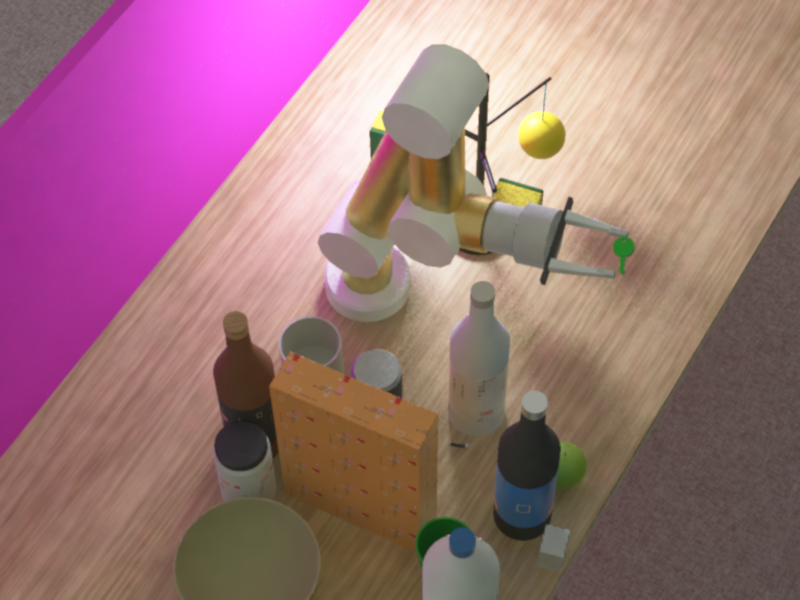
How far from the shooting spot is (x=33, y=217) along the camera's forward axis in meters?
2.150

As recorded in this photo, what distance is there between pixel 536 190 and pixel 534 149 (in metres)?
0.120

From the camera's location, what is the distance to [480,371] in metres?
2.224

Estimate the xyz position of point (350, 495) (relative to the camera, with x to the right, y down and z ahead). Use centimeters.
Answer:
(-6.2, 24.6, 223.1)

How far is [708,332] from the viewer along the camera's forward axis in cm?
246.3

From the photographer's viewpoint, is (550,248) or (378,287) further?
(378,287)

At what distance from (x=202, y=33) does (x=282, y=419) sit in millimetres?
540

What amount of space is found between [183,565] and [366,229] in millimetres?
489

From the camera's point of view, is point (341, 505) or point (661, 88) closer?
point (341, 505)

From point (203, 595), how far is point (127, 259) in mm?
487

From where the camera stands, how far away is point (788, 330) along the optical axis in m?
3.227

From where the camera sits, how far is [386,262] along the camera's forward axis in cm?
240.9

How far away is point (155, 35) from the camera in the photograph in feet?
7.272

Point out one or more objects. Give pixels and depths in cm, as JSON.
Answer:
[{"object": "key", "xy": [623, 250], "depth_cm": 213.9}]

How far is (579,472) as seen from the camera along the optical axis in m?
2.292

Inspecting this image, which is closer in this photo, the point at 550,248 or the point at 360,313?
the point at 550,248

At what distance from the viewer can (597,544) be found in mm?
3005

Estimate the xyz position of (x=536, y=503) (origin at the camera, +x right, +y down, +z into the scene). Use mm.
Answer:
(169, 252, 2199)
